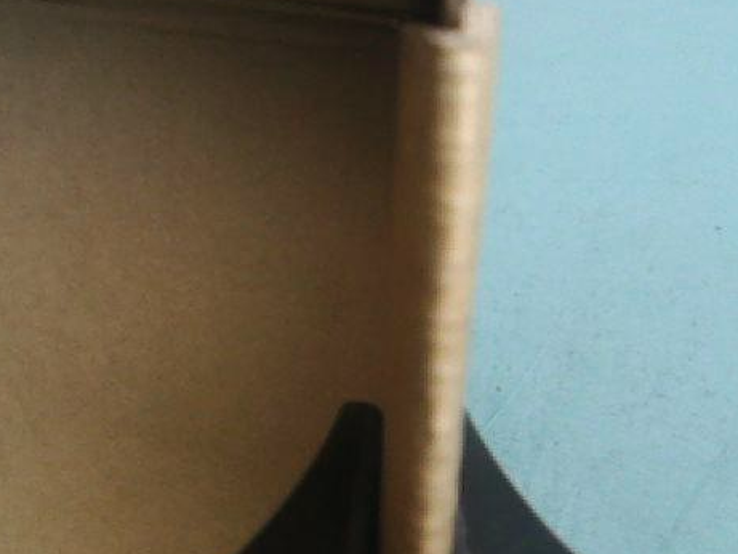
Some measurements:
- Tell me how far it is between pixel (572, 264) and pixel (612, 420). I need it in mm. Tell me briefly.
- Going straight from pixel (572, 264) to pixel (612, 420) covers 65 mm.
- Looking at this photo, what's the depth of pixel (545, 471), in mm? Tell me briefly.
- The camera sees pixel (545, 471) at a depth of 318 mm.
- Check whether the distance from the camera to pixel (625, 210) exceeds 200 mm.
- yes
